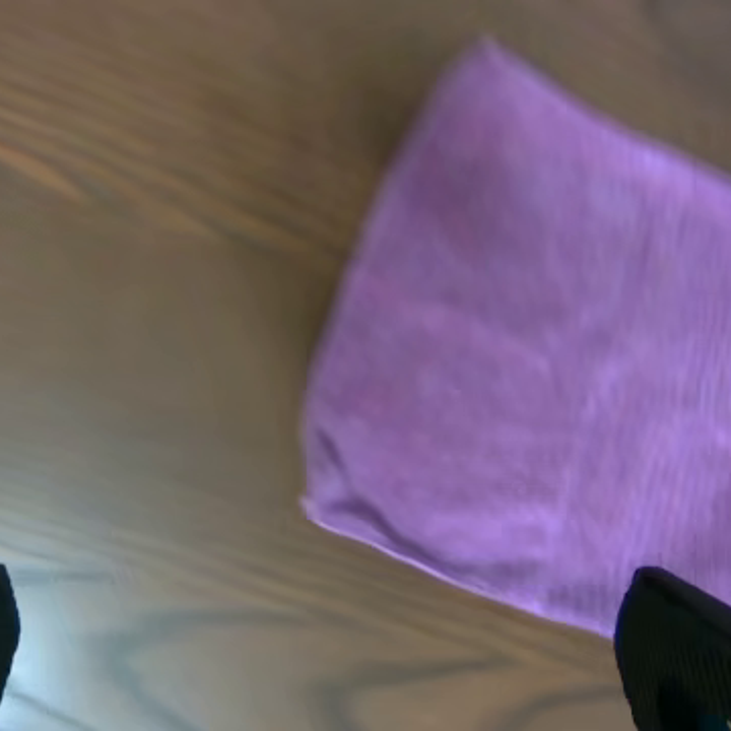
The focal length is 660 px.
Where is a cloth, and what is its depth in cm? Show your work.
Position in the image: (575, 352)
Edge pixels: (485, 594), (669, 149)
Size in pixels = sqrt((669 - 485)^2 + (594 - 149)^2) = 482 px
Actual size: about 29.6 cm
Distance from the camera = focal length * actual size / size in pixels = 660 * 29.6 / 482 = 40.5 cm
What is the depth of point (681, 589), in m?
0.083
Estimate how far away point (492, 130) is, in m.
0.396
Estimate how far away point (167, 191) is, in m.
0.356
